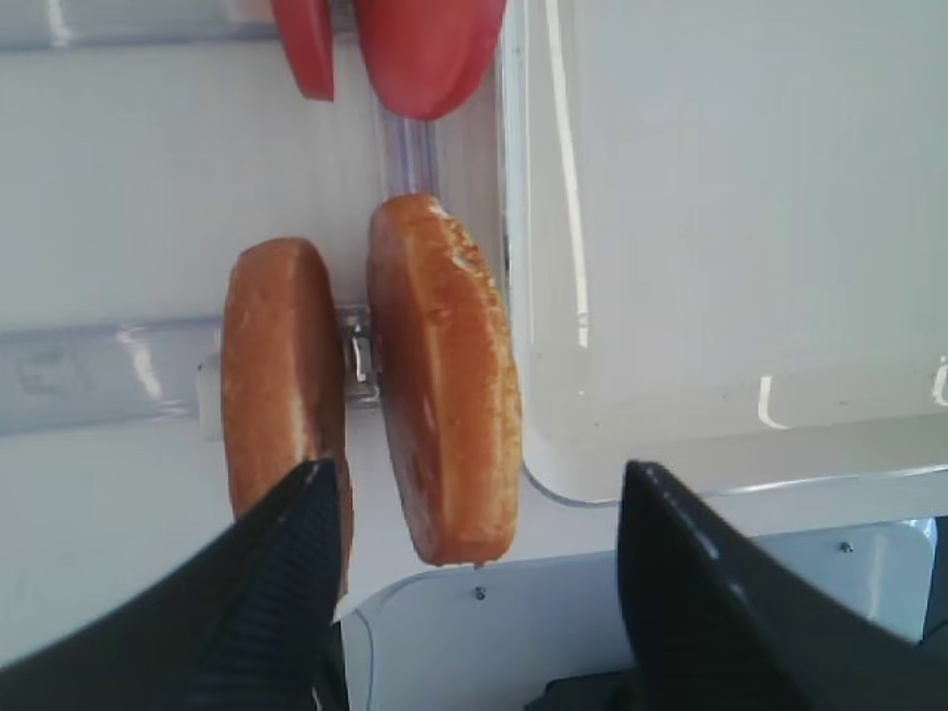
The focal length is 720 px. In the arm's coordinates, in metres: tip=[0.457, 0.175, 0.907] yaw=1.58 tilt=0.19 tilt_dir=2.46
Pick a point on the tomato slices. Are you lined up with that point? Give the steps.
Tomato slices: at (427, 45)
Where the gripper would land: (463, 431)
Gap right in the image ≈ -0.003 m
Gap up in the image ≈ 0.078 m
Image right, in the arm's axes = (cos(yaw), sin(yaw)) = (cos(1.58), sin(1.58)) = (-0.009, 1.000)
Image up, in the arm's axes = (-sin(yaw), cos(yaw)) = (-1.000, -0.009)
Move = gap right × image right + gap up × image up = -0.003 × (-0.009, 1.000) + 0.078 × (-1.000, -0.009) = (-0.078, -0.004) m
Goal = tip + move = (0.457, 0.175) + (-0.078, -0.004) = (0.379, 0.171) m
Distance to move = √((-0.078)² + (-0.004)²) = 0.078 m
Lined up (within 0.02 m)? 0.078 ≥ 0.02, so no
